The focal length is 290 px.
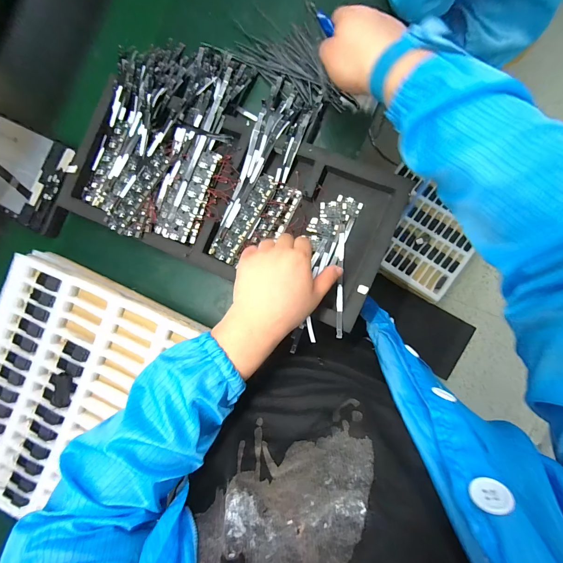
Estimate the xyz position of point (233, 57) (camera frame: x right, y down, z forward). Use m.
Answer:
(-0.074, -0.352, 0.453)

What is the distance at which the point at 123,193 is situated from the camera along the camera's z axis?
43.3 centimetres

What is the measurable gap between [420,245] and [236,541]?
3.009ft

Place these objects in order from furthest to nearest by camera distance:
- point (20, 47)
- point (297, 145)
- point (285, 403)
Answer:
point (20, 47), point (297, 145), point (285, 403)

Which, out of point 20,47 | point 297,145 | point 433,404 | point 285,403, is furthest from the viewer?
point 20,47

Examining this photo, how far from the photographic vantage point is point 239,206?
42.7 centimetres

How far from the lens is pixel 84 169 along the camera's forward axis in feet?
1.51

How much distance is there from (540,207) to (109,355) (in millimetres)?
502

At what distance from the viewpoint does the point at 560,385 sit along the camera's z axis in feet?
0.63

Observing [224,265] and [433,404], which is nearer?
[433,404]

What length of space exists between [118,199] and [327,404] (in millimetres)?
411

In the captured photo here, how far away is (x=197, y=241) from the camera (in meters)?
0.43

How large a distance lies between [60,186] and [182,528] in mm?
509

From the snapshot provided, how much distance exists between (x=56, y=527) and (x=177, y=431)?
0.11m

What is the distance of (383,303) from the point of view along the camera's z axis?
116.8cm

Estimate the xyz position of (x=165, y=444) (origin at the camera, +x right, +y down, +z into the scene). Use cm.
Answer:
(-10.3, 14.6, 25.7)

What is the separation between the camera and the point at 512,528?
0.14 m

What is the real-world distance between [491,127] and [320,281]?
0.21m

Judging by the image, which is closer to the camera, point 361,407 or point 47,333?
point 361,407

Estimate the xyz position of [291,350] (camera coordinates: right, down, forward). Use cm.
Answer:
(1.4, 9.4, 39.1)

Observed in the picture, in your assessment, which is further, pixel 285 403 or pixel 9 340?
pixel 9 340

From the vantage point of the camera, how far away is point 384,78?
0.27 m

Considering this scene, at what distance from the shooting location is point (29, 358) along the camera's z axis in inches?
16.41
